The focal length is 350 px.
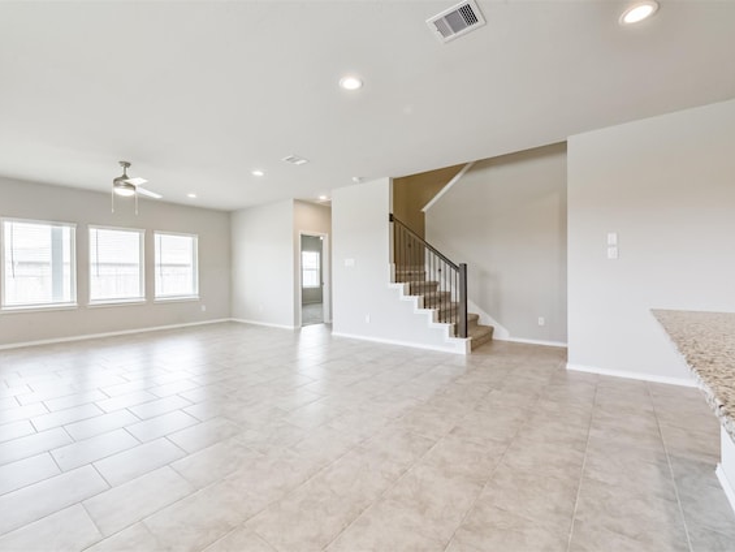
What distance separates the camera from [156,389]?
3634 mm

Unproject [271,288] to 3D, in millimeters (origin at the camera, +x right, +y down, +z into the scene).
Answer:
(-2159, 278, 7784)

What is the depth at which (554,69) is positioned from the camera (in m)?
2.65

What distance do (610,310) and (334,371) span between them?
3206 millimetres

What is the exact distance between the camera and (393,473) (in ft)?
6.97

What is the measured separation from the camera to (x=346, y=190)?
6307 mm

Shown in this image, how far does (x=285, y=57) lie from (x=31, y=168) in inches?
199

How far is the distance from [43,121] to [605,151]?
5918mm

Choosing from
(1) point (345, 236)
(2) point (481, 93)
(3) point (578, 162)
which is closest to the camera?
(2) point (481, 93)

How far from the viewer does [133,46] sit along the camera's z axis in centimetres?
239

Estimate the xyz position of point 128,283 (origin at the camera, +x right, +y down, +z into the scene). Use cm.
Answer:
(-486, 15, 708)

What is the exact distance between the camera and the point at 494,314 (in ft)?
19.6

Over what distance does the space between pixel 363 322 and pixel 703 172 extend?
475 cm

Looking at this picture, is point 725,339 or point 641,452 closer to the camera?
point 725,339

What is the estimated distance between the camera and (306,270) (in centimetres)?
1238

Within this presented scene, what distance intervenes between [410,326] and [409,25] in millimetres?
4149

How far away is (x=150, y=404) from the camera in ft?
10.7

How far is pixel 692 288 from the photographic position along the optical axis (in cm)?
339

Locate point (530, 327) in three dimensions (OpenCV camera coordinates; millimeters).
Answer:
(2663, 841, 5608)

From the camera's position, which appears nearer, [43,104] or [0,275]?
[43,104]

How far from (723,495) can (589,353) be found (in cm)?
221

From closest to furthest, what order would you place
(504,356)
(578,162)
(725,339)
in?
(725,339) → (578,162) → (504,356)

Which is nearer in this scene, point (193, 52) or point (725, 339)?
point (725, 339)
